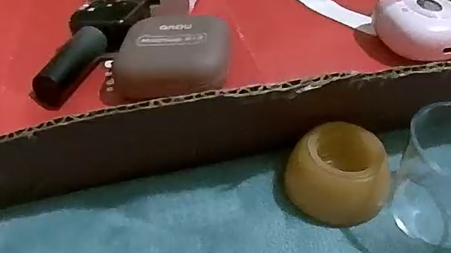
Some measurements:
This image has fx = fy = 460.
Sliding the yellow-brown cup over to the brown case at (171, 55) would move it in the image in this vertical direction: up.
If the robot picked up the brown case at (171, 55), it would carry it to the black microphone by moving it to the left in the frame.
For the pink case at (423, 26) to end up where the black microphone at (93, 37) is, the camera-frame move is 15.2 centimeters left, 0.7 centimeters down and 0.9 centimeters back.
